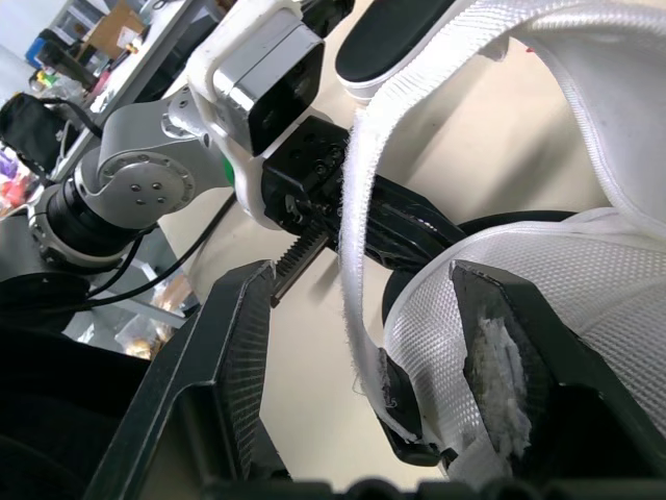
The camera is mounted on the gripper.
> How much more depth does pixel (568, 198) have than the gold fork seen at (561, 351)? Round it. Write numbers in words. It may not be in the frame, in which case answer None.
None
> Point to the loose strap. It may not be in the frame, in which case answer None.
(357, 197)
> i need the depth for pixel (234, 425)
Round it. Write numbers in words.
six centimetres
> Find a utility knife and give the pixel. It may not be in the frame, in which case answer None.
None
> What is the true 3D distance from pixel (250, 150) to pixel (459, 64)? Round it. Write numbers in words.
eleven centimetres
